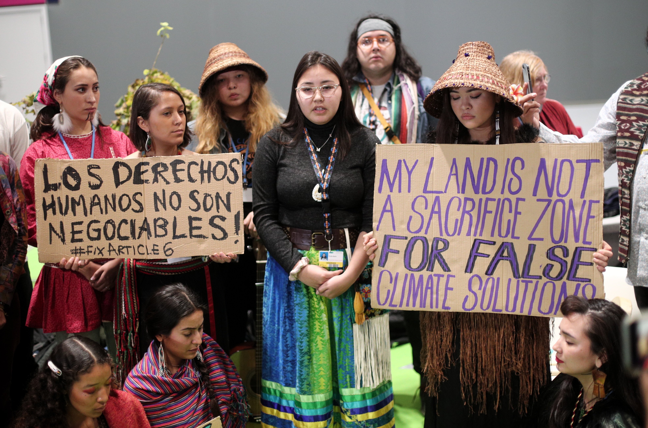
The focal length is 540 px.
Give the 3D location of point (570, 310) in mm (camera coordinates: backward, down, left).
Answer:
(-1928, 344, -878)

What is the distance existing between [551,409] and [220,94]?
223 centimetres

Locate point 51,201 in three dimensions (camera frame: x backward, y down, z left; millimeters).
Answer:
(-2279, -53, 1148)

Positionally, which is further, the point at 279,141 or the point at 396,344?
the point at 396,344

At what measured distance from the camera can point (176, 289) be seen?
2.24 meters

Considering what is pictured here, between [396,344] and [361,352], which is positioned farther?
[396,344]

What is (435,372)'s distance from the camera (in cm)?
213

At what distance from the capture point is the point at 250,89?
3.04 meters

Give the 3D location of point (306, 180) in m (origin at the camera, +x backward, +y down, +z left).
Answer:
(-2.25, -0.14, 0.07)

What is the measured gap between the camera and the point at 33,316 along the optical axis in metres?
2.46

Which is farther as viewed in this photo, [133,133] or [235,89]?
[235,89]

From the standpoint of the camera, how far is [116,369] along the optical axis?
90.6 inches

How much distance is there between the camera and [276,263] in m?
2.39

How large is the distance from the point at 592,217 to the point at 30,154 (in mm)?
2384

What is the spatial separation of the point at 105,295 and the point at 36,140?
811mm

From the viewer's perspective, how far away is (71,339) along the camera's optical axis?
2014 millimetres

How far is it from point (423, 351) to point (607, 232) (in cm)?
273

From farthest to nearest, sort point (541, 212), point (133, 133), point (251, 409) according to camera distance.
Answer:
1. point (251, 409)
2. point (133, 133)
3. point (541, 212)

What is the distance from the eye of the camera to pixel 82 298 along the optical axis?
2.47 meters

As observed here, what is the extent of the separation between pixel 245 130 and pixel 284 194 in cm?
80

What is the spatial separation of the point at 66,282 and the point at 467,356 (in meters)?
1.79

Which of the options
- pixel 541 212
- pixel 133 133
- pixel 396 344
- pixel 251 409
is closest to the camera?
pixel 541 212

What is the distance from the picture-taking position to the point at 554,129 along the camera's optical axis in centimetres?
324
